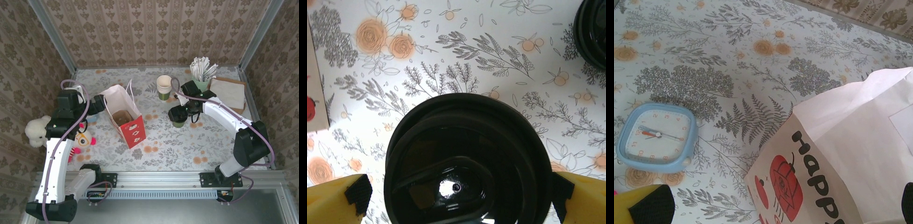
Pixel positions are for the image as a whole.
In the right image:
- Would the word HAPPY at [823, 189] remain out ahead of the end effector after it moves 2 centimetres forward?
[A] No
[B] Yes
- [B] Yes
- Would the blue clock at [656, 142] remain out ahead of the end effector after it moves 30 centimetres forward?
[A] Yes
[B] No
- [B] No
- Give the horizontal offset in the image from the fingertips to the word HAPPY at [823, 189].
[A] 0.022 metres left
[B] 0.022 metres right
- [B] 0.022 metres right
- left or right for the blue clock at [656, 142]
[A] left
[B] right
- [A] left
